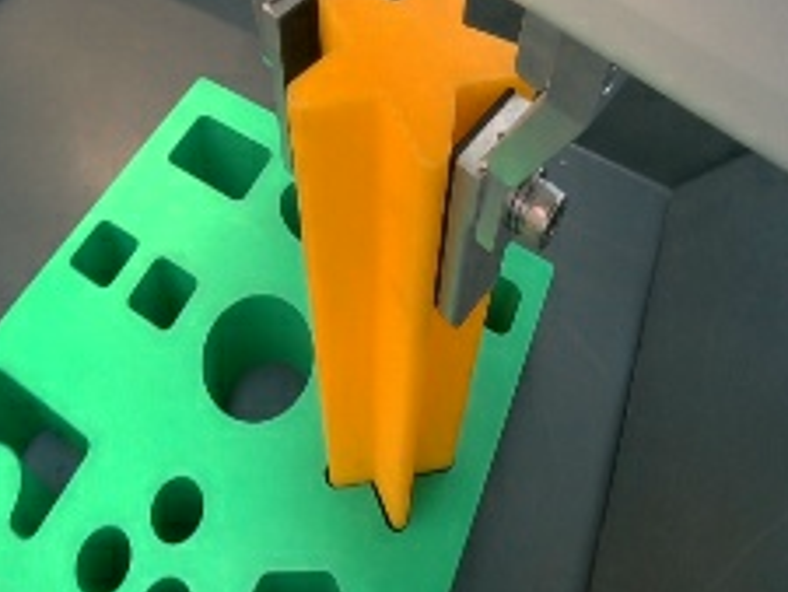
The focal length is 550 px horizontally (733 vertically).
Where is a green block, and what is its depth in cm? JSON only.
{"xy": [162, 537], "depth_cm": 23.2}
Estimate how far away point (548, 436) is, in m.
0.299
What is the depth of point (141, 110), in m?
0.401
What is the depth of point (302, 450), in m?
0.239
